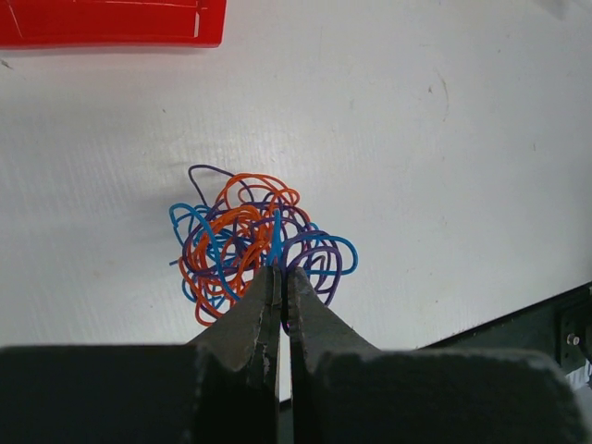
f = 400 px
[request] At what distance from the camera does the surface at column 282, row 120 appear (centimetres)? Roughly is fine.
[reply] 30 cm
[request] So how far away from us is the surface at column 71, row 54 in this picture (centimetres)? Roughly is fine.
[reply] 24 cm
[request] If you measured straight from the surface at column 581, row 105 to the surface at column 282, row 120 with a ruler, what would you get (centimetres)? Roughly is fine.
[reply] 33 cm
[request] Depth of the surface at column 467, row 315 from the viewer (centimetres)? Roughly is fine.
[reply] 40 cm
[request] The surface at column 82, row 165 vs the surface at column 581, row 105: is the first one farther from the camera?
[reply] no
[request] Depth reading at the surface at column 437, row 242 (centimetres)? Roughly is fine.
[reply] 37 cm
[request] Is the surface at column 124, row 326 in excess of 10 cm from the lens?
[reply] yes
